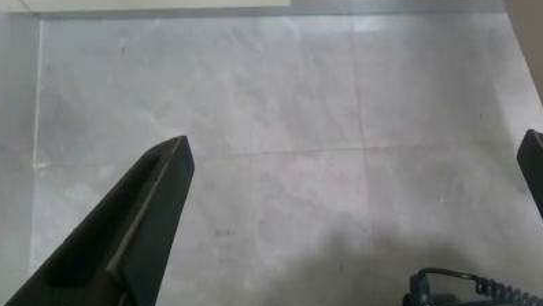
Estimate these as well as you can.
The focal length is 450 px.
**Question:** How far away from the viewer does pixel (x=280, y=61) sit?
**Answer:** 81.9 cm, roughly.

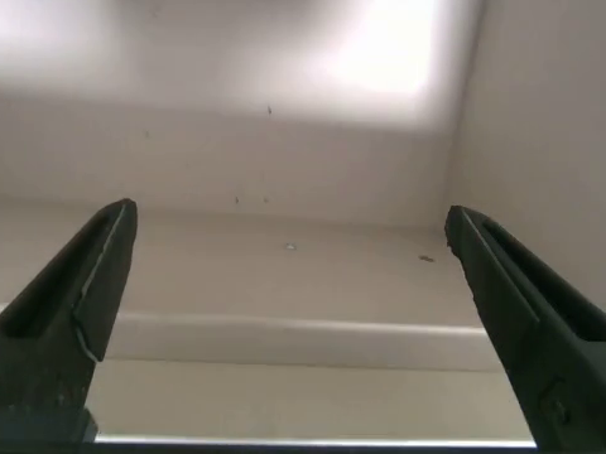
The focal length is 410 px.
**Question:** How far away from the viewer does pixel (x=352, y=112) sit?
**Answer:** 27.4 cm, roughly.

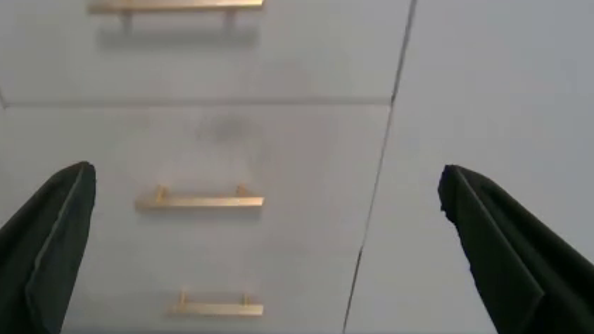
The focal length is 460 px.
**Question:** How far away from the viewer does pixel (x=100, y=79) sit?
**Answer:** 43.7 cm, roughly.

